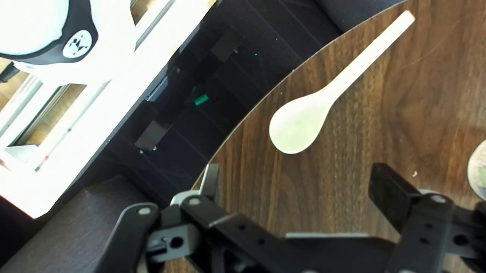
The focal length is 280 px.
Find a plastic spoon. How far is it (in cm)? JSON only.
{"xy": [298, 127], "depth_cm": 21.7}
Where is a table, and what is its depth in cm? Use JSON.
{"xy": [429, 106], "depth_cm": 23.1}
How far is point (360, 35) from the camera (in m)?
0.22
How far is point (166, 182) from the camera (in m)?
1.35
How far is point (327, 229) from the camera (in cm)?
23.8
